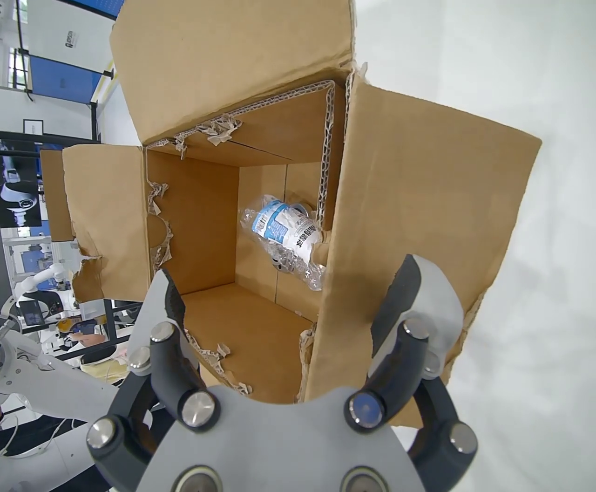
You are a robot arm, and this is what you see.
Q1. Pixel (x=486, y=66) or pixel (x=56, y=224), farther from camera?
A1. It would be pixel (x=56, y=224).

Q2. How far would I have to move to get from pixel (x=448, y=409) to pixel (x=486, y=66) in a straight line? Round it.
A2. Around 10 inches, point to point.

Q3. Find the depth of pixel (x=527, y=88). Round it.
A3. Close to 6 inches.

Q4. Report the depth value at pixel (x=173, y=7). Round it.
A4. The depth is 6 inches.

